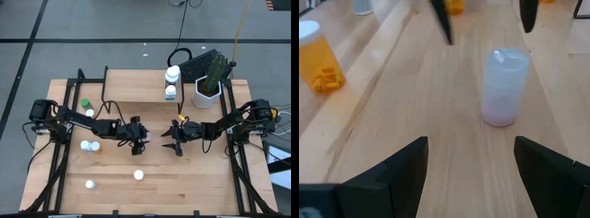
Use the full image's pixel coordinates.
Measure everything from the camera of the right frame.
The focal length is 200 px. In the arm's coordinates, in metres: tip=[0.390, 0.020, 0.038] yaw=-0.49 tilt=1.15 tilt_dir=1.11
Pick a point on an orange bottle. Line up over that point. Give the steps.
Orange bottle: at (309, 57)
Going straight down, the gripper lands at: (471, 183)
Error right in the image ≈ -0.150 m
Error up in the image ≈ 0.105 m
Image right, in the arm's axes = (cos(yaw), sin(yaw)) = (cos(-0.49), sin(-0.49)) = (0.882, -0.471)
Image up, in the arm's axes = (-sin(yaw), cos(yaw)) = (0.471, 0.882)
Move = error right × image right + error up × image up = -0.150 × (0.882, -0.471) + 0.105 × (0.471, 0.882) = (-0.083, 0.163) m
Target = tip + move = (0.390, 0.020) + (-0.083, 0.163) = (0.307, 0.183) m
Distance to move = √((-0.083)² + 0.163²) = 0.183 m
Already lined up (within 0.02 m)? 0.183 ≥ 0.02, so no
